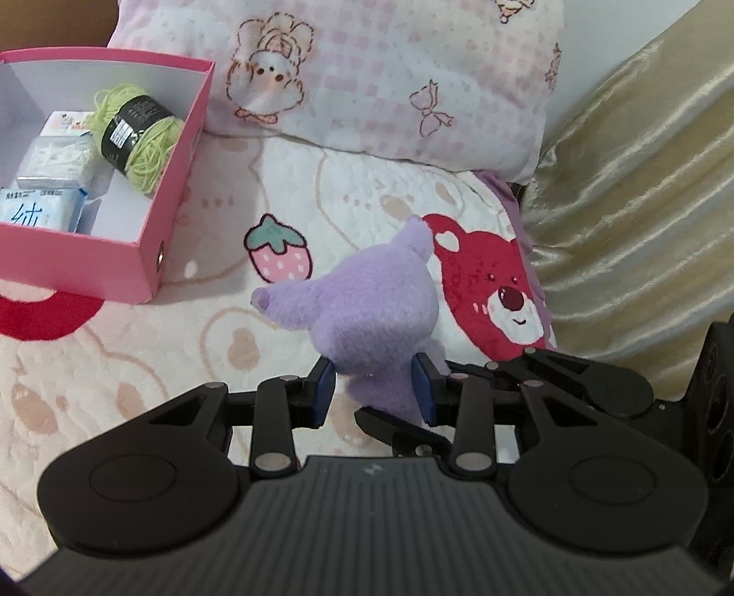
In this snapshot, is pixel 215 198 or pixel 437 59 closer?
pixel 215 198

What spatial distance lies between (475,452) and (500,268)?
0.422 metres

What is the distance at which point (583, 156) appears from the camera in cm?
68.5

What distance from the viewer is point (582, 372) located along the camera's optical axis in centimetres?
16.3

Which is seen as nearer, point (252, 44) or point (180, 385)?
point (180, 385)

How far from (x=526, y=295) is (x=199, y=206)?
1.402ft

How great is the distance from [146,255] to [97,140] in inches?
6.51

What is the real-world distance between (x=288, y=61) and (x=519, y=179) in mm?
436

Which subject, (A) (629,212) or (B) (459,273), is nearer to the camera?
(B) (459,273)

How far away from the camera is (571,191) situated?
73.3cm

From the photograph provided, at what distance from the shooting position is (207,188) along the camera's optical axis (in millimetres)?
310

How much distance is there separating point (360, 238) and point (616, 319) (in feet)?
1.905

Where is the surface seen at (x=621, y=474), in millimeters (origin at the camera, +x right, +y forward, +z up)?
(49, 46, -38)

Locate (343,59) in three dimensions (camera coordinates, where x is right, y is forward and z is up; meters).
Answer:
(-0.031, 0.332, 0.256)

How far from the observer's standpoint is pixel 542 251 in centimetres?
80.3

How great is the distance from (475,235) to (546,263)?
0.429 metres

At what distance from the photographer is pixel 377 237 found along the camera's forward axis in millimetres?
380

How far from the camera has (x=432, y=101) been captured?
1.276 feet

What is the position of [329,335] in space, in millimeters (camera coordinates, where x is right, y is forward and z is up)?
(-18, 147, -23)

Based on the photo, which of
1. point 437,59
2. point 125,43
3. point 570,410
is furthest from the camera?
point 437,59

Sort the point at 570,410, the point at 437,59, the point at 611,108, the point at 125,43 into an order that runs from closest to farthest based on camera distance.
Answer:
the point at 570,410
the point at 125,43
the point at 437,59
the point at 611,108

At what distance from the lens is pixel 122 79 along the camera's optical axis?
22.4cm

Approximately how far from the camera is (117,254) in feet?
0.536
